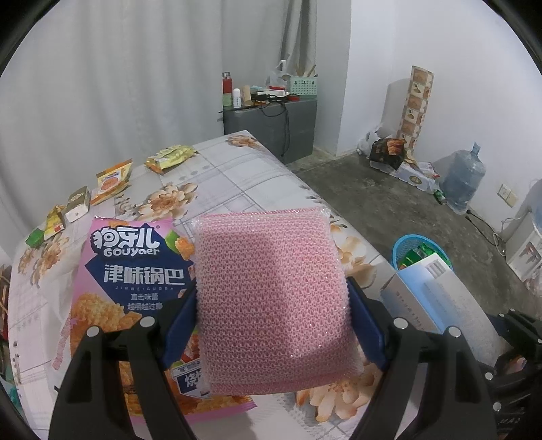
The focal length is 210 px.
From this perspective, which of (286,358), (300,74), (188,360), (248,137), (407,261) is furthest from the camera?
(300,74)

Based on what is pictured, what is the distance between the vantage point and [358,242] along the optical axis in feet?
0.802

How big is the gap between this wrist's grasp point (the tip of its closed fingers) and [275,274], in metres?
0.039

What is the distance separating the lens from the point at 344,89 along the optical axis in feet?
3.422

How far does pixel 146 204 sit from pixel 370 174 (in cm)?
132.0

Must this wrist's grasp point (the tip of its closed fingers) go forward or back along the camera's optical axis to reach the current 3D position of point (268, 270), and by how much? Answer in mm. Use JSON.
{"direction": "back", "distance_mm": 36}

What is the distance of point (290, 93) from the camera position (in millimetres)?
1077

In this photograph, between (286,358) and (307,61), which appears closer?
(286,358)

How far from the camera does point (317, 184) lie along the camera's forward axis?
1.144 m

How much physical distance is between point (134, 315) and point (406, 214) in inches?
48.08

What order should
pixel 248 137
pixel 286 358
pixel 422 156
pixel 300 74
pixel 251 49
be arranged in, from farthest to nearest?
pixel 422 156 > pixel 300 74 > pixel 251 49 > pixel 248 137 > pixel 286 358

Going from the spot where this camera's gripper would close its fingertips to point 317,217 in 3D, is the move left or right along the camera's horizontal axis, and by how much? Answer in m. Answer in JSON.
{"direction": "right", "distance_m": 0.025}

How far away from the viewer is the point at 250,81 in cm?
107.4

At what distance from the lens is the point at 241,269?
0.093m

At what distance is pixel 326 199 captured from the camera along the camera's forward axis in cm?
105.4

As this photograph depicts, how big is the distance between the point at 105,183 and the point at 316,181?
1.050 metres

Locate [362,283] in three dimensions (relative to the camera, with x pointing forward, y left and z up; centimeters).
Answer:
(20.4, -9.8, -6.0)

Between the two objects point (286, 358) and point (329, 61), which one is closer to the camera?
point (286, 358)

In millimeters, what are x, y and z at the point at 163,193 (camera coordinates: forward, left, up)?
(329, 191, 60)

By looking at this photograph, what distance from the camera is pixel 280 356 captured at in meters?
0.080

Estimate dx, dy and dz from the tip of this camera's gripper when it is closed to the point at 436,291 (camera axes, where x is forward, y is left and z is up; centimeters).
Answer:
(0.1, -14.3, -2.1)

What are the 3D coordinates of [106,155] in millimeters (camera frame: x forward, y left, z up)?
(717, 792, 347)

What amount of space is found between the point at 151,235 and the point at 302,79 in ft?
4.232

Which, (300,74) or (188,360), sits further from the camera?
(300,74)

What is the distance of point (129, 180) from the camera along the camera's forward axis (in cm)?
36.8

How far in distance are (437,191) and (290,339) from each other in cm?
155.6

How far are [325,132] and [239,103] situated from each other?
66.3 centimetres
